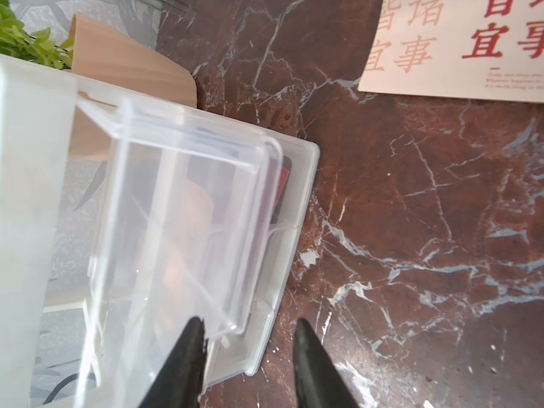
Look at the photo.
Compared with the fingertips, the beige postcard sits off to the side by 158 millimetres to the right.
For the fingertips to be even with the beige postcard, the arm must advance 122 millimetres.
